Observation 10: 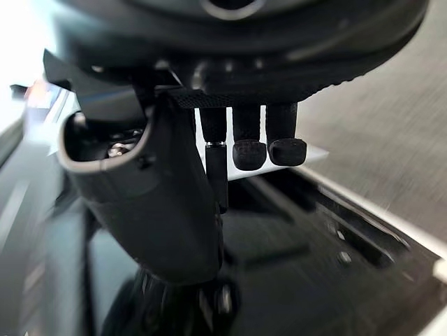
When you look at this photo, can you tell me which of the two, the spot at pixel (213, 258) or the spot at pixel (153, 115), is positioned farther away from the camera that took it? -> the spot at pixel (213, 258)
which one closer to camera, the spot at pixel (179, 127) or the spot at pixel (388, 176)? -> the spot at pixel (179, 127)
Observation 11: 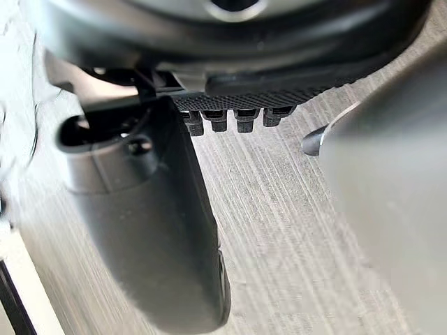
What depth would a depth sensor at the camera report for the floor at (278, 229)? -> 695 mm
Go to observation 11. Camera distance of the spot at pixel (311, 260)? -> 671 mm
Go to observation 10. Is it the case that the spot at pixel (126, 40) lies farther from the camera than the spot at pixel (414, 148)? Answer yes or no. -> no
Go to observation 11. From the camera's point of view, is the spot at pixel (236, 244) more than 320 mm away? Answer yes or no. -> yes
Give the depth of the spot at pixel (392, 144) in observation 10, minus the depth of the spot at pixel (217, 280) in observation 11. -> 462 mm
